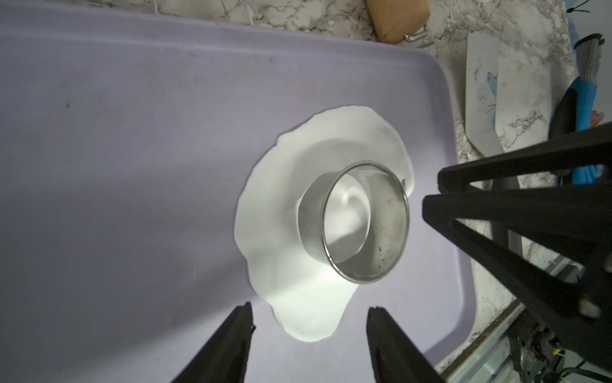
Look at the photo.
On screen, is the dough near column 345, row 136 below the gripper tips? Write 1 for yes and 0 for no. 0.
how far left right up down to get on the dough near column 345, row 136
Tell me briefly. The move is 3.0cm to the right and 4.9cm up.
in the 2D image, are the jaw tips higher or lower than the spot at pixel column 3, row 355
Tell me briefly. In the 2D image, the jaw tips appear higher than the spot at pixel column 3, row 355.
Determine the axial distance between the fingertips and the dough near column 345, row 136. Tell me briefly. 11.3cm or so.
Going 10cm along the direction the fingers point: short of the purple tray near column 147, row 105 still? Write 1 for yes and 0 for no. 0
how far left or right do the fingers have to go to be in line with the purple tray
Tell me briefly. Should be 9.0cm to the left.
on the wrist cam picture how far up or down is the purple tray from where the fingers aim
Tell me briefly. 7.6cm up.
